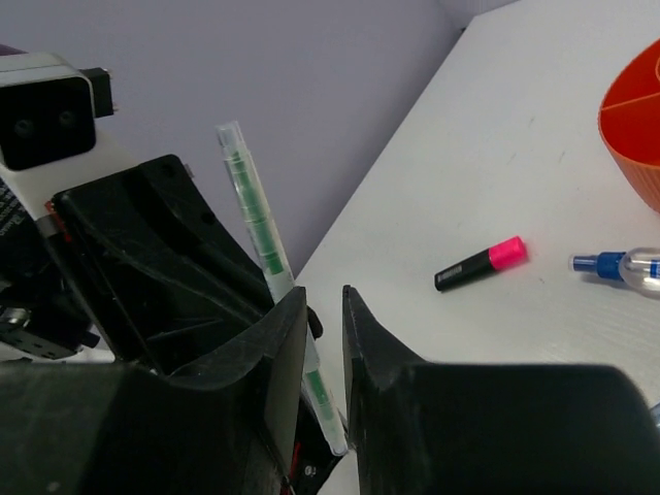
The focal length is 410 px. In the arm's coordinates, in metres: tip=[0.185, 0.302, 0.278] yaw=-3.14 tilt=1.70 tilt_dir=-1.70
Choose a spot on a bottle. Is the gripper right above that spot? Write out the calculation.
Bottle: pixel (635, 267)
Going straight down, the gripper lands at: (616, 488)
Gap right in the picture ≈ 0.090 m
Gap up in the picture ≈ 0.119 m
Picture right, in the arm's axes = (cos(yaw), sin(yaw)) = (cos(-3.14), sin(-3.14)) = (-1.000, -0.002)
Picture up, in the arm's axes = (-sin(yaw), cos(yaw)) = (0.002, -1.000)
Move = gap right × picture right + gap up × picture up = 0.090 × (-1.000, -0.002) + 0.119 × (0.002, -1.000) = (-0.090, -0.119) m
New position = tip + move = (0.185, 0.302) + (-0.090, -0.119) = (0.095, 0.183) m
Distance to move = √((-0.090)² + (-0.119)²) = 0.149 m
Lined up (within 0.02 m)? 0.149 ≥ 0.02, so no
